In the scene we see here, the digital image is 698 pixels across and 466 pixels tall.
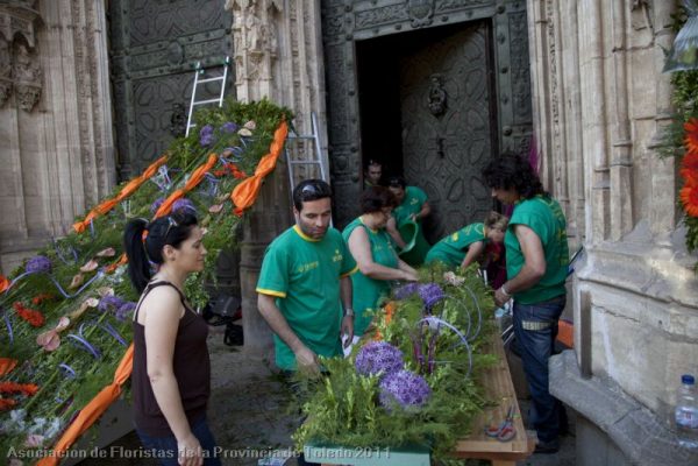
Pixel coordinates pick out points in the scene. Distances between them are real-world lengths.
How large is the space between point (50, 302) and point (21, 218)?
3.79 metres

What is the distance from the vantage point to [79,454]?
296 centimetres

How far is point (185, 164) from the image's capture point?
5320 millimetres

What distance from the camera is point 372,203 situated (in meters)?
3.92

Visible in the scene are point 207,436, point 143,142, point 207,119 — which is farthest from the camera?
point 143,142

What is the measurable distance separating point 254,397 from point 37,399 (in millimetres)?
2063

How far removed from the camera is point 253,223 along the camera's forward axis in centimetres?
630

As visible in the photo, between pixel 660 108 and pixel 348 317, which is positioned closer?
pixel 660 108

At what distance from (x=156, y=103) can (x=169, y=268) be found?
240 inches

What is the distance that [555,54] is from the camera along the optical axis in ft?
16.2

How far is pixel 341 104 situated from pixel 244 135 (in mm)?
1705

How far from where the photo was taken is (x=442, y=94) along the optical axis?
21.1ft

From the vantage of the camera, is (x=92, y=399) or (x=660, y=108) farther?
(x=92, y=399)

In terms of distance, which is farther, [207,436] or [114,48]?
[114,48]

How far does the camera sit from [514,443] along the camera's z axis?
1951mm

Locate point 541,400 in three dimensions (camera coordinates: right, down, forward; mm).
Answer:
(1184, 1027, 3555)

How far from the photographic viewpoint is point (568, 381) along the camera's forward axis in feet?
9.54

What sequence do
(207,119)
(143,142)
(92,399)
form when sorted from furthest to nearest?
(143,142)
(207,119)
(92,399)

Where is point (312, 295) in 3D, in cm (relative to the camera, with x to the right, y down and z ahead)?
(-20, 33, 308)

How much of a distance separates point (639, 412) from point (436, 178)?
4494 mm

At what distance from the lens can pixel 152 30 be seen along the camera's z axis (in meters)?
7.62

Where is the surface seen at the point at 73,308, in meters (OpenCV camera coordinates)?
(-1.76, 0.48, 3.70)

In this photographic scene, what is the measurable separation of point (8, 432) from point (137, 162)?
5.61 meters
